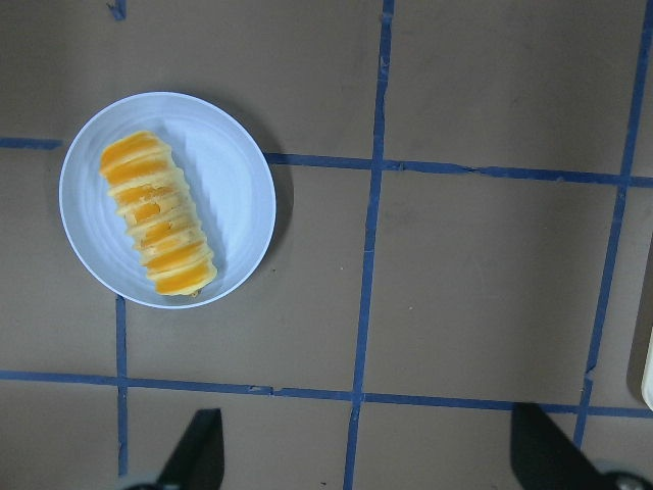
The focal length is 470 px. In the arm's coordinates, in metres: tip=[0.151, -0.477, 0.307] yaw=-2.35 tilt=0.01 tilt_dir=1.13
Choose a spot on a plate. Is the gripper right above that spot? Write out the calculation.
Plate: at (237, 184)
Going straight down, the gripper lands at: (344, 267)
Gap right in the picture ≈ -0.101 m
Gap up in the picture ≈ 0.084 m
Picture right, in the arm's axes = (cos(yaw), sin(yaw)) = (cos(-2.35), sin(-2.35)) = (-0.703, -0.711)
Picture up, in the arm's axes = (-sin(yaw), cos(yaw)) = (0.711, -0.703)
Move = gap right × picture right + gap up × picture up = -0.101 × (-0.703, -0.711) + 0.084 × (0.711, -0.703) = (0.131, 0.013) m
Goal = tip + move = (0.151, -0.477) + (0.131, 0.013) = (0.282, -0.464) m
Length of the move = √(0.131² + 0.013²) = 0.132 m
Lined up (within 0.02 m)? 0.132 ≥ 0.02, so no
